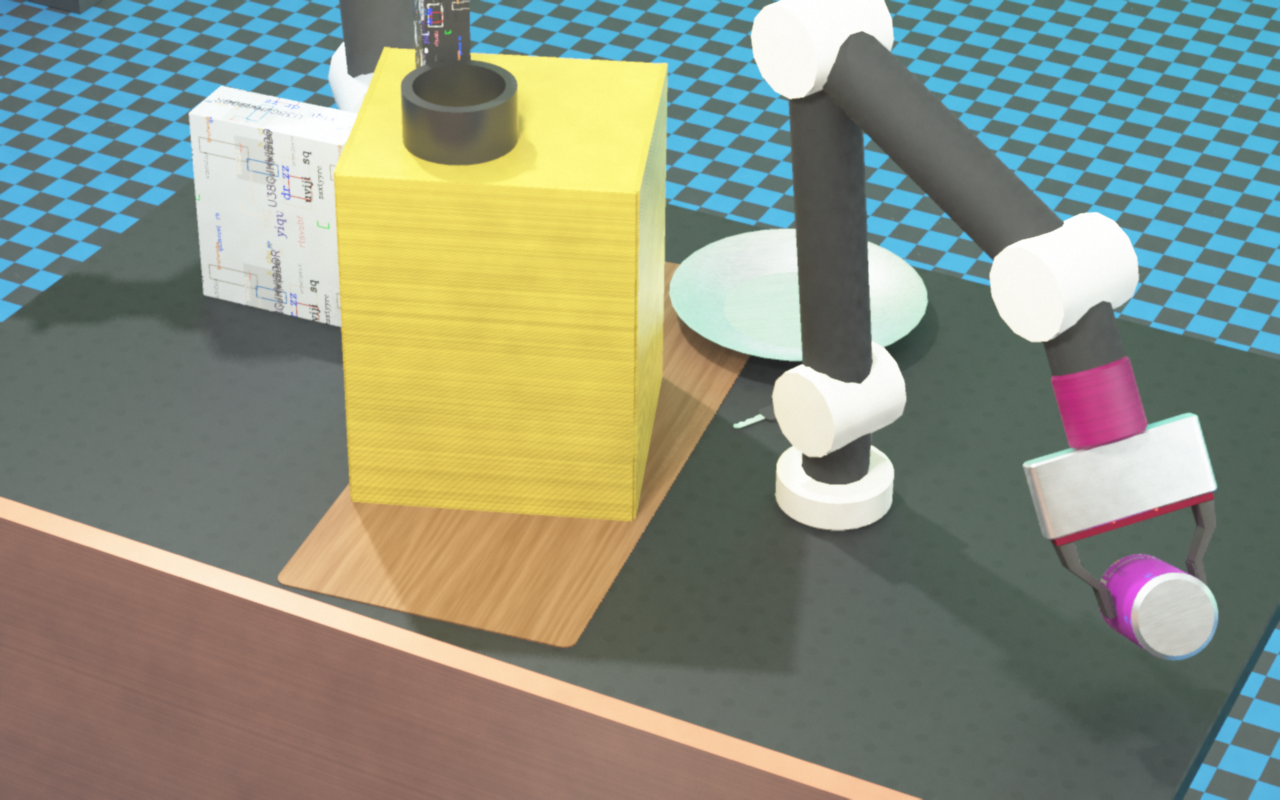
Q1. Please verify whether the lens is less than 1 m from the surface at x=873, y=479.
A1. No.

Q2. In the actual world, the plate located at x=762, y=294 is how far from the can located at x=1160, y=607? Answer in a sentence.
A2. The distance from the plate located at x=762, y=294 to the can located at x=1160, y=607 is 0.72 m.

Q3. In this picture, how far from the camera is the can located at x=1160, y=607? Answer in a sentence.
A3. By my estimate, the can located at x=1160, y=607 is 2.20 m from the camera.

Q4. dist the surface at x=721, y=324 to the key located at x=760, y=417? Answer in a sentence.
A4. Measured point to point, the surface at x=721, y=324 and the key located at x=760, y=417 are 0.15 m apart.

